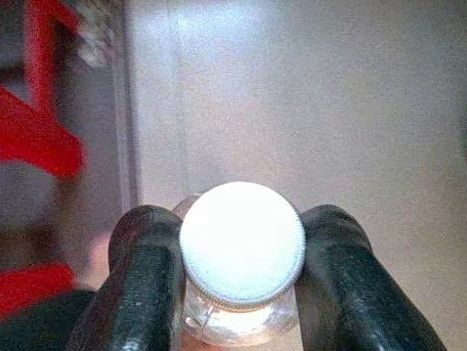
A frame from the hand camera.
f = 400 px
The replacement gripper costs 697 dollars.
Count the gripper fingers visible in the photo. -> There are two gripper fingers.
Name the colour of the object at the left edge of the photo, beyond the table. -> It is red.
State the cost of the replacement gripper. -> The replacement gripper costs 697 dollars.
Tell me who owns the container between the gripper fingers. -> Can't tell from the photo.
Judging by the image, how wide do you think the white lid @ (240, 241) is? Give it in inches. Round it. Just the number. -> 1
